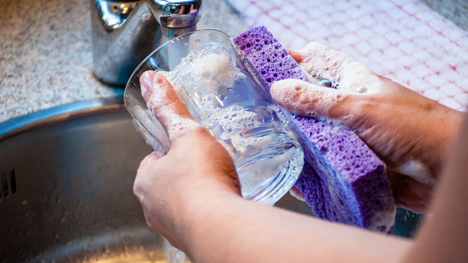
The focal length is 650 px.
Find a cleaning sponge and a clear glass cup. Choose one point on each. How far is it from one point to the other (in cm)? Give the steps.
Cleaning sponge: pixel (326, 151), depth ≈ 35.4 cm
Clear glass cup: pixel (223, 111), depth ≈ 37.1 cm
Offset in the image plane ≈ 6.1 cm
Depth offset = 37.1 - 35.4 = 1.7 cm
Distance = √(offset in the image plane² + depth offset²) = √(6.1² + 1.7²) = 6.3 cm
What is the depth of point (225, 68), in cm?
38.1
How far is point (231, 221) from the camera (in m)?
0.304
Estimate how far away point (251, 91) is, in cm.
38.2
